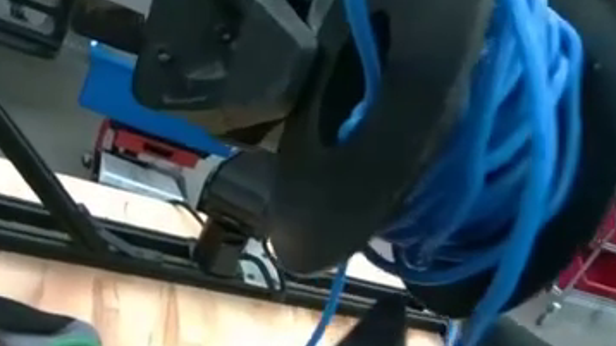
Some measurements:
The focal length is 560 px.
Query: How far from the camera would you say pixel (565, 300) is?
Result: 309.5 centimetres
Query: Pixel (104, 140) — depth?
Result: 212.8 centimetres
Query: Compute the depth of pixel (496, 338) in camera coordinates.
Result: 8.5 centimetres
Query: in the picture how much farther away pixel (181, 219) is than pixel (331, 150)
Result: 68.1 centimetres
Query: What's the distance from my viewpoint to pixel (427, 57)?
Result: 7.1 centimetres
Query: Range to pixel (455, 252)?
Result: 8.3 centimetres
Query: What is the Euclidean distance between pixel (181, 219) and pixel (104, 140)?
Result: 147.5 centimetres
